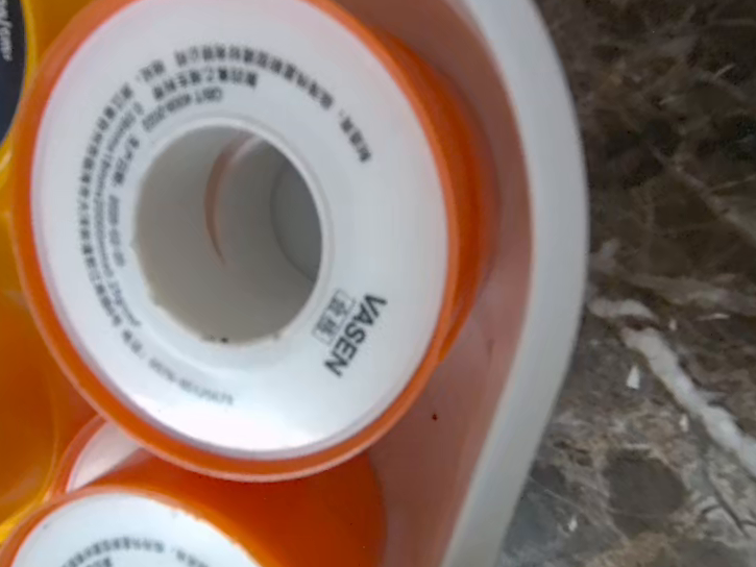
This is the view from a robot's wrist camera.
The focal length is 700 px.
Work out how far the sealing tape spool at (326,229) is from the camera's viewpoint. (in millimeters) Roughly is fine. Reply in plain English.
The camera is 96 mm from the sealing tape spool at (326,229).
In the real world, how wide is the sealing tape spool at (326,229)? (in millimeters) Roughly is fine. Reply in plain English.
About 71 mm, judging by the image.
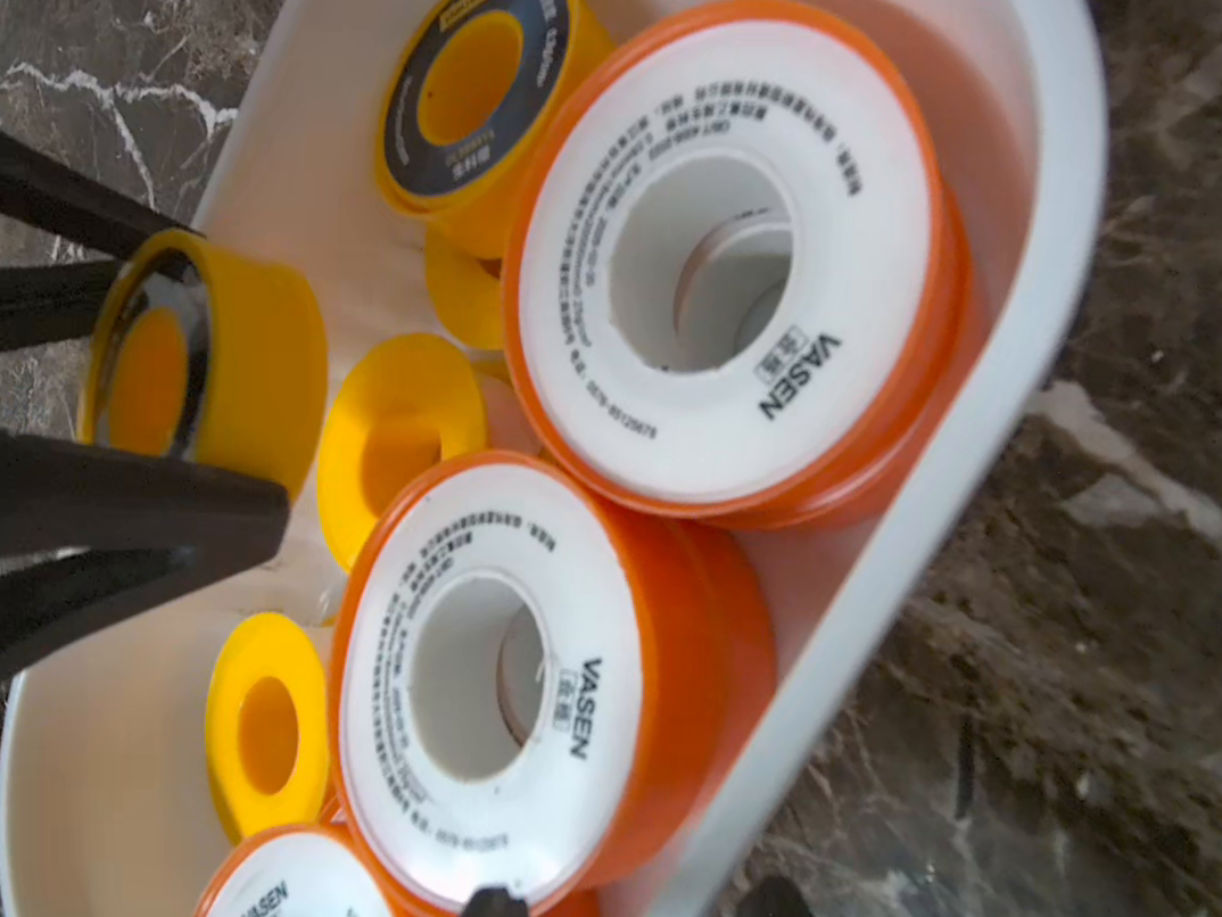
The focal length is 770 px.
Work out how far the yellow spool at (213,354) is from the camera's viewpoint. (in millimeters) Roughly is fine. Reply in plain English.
The camera is 124 mm from the yellow spool at (213,354).
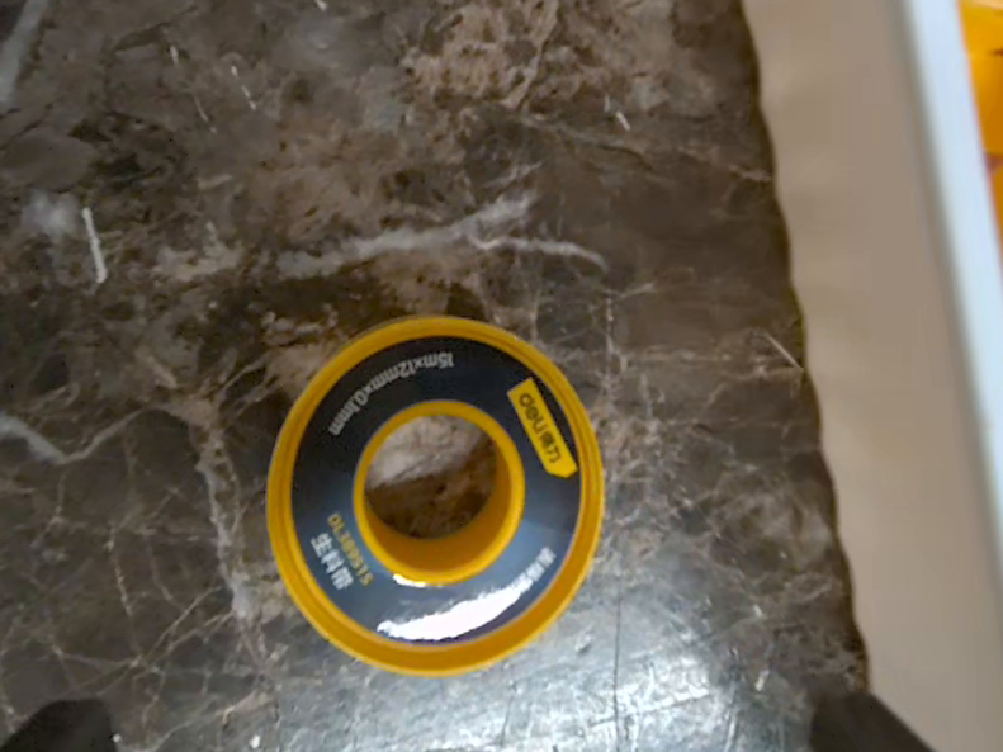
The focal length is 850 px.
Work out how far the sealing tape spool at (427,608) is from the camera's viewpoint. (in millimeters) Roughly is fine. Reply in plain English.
The camera is 143 mm from the sealing tape spool at (427,608).
